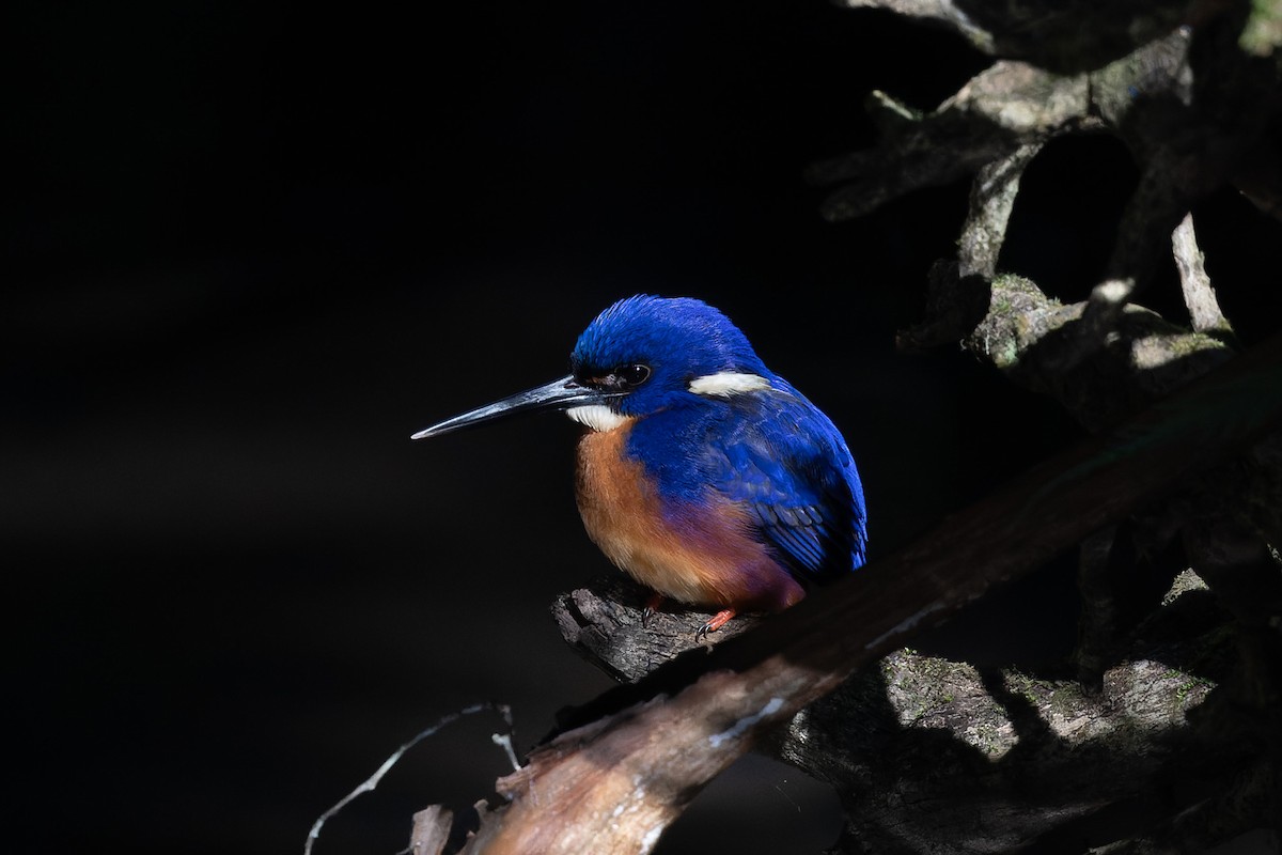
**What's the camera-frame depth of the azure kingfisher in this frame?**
0.454 m

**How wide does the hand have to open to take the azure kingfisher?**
0.062 m

